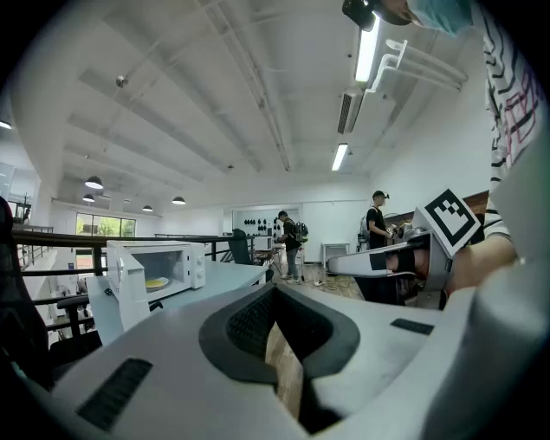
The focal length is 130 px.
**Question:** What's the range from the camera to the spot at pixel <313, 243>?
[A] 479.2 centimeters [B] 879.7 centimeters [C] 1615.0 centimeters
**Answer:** A

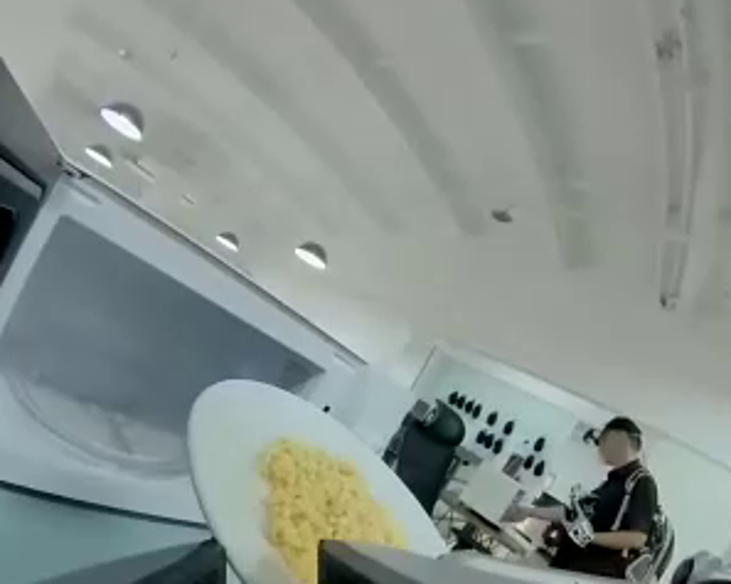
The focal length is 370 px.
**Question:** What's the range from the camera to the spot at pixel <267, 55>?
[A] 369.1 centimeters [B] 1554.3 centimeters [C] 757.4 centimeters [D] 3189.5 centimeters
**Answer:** A

